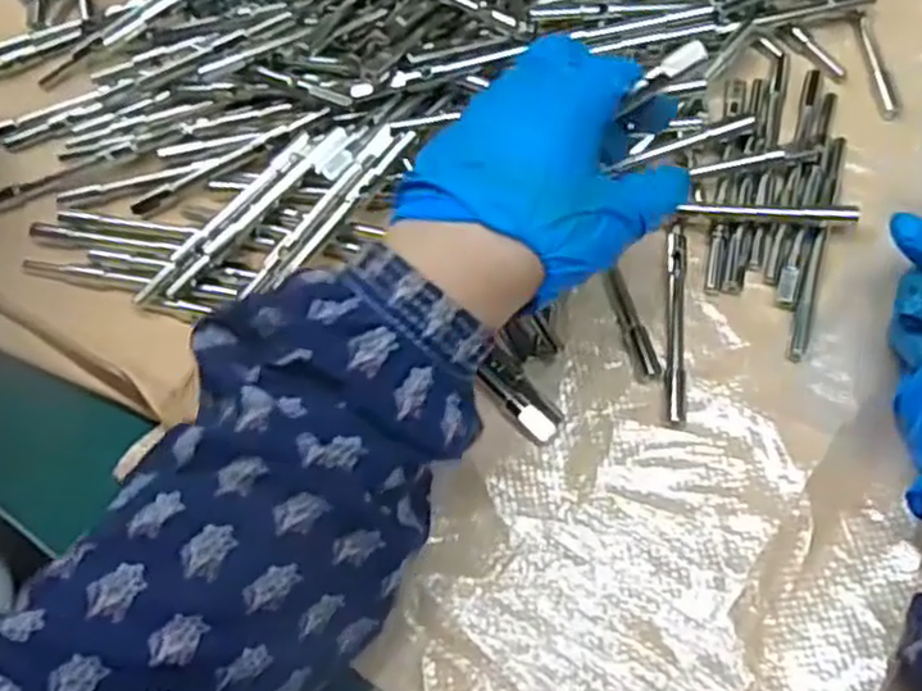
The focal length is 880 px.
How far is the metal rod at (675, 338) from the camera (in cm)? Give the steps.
Endpoints: (675, 223), (674, 428)
Actual size ≈ 9.0 cm
Size in the image = √((675 − 674)² + (428 − 223)²) = 205 px
Depth = focal length × actual size ÷ size in the image = 880 × 9.0 ÷ 205 = 38.6 cm
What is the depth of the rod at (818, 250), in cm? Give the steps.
Endpoints: (836, 138), (792, 362)
Actual size ≈ 10.2 cm
Size in the image = √((836 − 792)² + (362 − 138)²) = 228 px
Depth = focal length × actual size ÷ size in the image = 880 × 10.2 ÷ 228 = 39.4 cm
